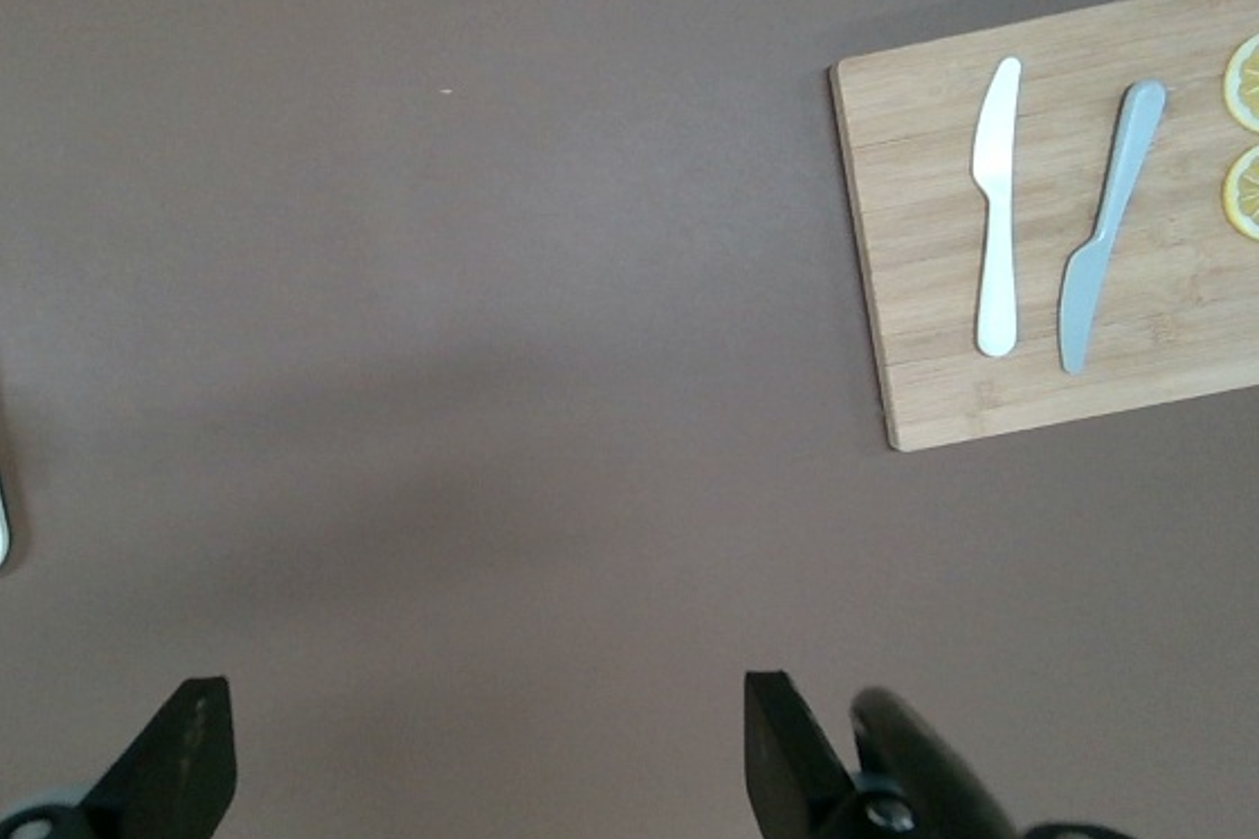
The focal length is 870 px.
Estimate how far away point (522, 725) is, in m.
0.57
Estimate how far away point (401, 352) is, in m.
0.54
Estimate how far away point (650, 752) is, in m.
0.57
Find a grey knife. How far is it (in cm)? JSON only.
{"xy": [1140, 109], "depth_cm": 50.1}
